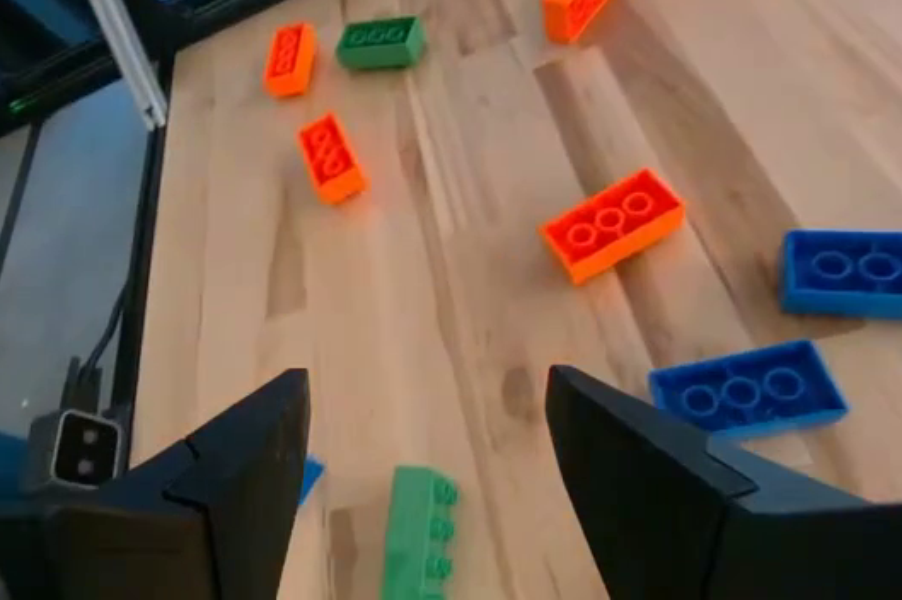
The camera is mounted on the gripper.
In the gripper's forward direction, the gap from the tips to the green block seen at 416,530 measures 0.097 metres.
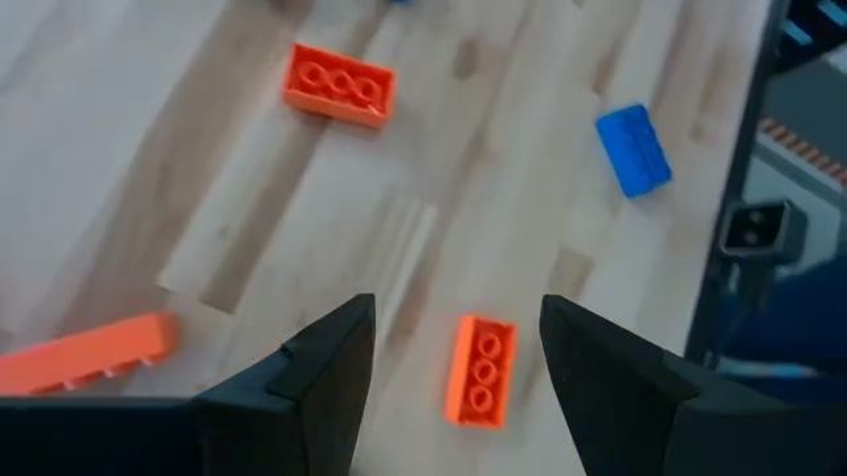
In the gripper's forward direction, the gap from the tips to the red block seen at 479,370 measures 0.132 metres.
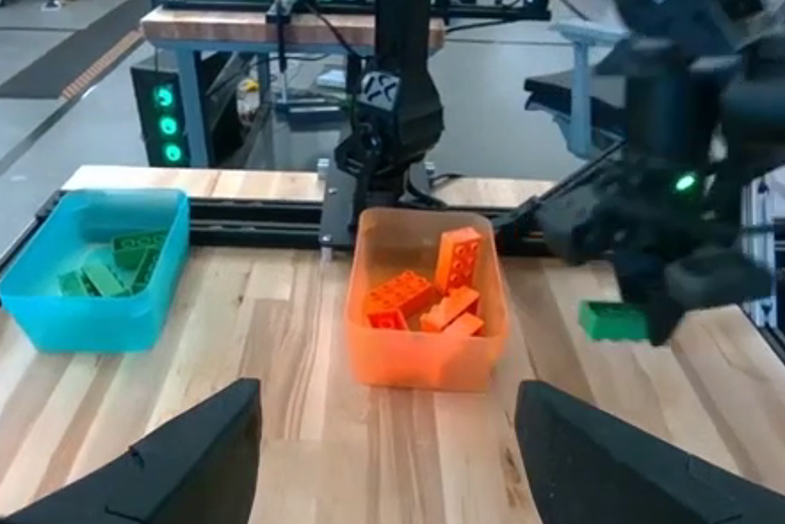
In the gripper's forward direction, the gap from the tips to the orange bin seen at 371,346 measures 0.314 metres.
